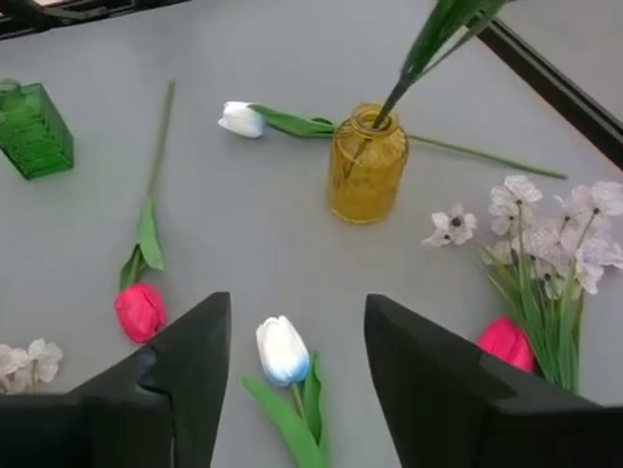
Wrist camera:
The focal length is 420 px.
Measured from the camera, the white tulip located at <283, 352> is 0.286 meters away.
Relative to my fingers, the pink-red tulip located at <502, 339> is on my right.
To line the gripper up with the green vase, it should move 0.224 meters to the left and 0.013 meters up.
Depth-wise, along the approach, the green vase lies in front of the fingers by 0.294 meters.
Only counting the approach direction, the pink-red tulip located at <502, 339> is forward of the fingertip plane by 0.150 meters.
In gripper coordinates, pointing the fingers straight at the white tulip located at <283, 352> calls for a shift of 0.004 meters to the right and 0.118 meters down.
